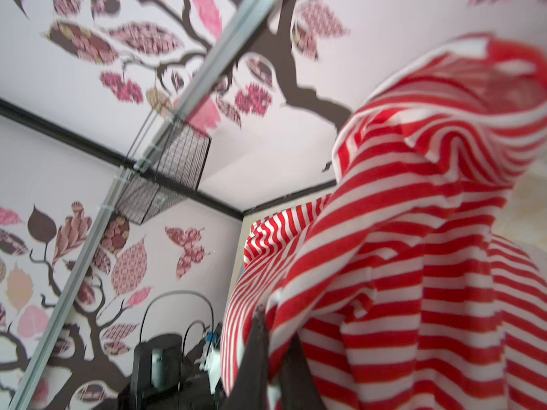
[request] How far does the camera sit from the spot at pixel (227, 139)?
[reply] 60.9 cm
[request] What is the depth value of the spot at pixel (145, 67)?
[reply] 44.1 cm
[request] What is the depth value of the spot at pixel (232, 389)?
[reply] 6.3 cm
[request] What's the camera's distance to the spot at pixel (56, 327)?
[reply] 56.5 cm
[request] How far is the spot at pixel (232, 389) from the spot at pixel (56, 327)?
[reply] 75.5 cm
[request] I'm checking: the spot at pixel (25, 284) further than 27 cm from the camera? Reply YES or NO.
[reply] YES
